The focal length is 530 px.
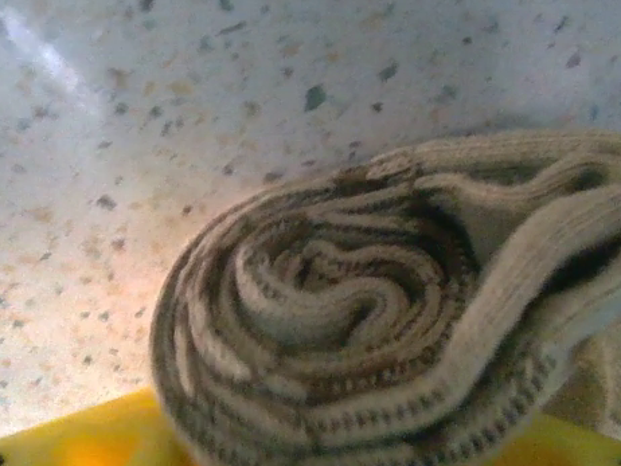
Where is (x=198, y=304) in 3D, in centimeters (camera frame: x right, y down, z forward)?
(-1.7, 1.1, 7.8)

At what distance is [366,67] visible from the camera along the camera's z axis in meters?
0.08

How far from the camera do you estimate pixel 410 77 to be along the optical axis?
3.14 inches

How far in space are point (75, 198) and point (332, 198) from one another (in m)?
0.04

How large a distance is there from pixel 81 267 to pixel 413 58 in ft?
0.23

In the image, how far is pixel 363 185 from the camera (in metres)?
0.09

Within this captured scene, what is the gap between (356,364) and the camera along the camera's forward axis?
73mm

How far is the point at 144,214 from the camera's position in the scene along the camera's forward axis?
9.1 centimetres

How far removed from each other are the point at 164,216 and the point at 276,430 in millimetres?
44

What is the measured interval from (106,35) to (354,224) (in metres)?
0.05

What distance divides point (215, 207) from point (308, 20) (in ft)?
0.12

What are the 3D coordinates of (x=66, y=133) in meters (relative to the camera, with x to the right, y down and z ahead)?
(-0.038, -0.016, 0.080)

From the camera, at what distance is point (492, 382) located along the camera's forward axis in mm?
66

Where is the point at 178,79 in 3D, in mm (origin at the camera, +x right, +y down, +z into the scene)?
(-20, -23, 77)

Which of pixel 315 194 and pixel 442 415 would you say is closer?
pixel 442 415

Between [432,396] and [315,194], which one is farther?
[315,194]

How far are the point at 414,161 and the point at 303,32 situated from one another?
27 millimetres

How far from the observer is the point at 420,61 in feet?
0.26

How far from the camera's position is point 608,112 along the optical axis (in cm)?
8.7

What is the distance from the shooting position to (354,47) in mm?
76
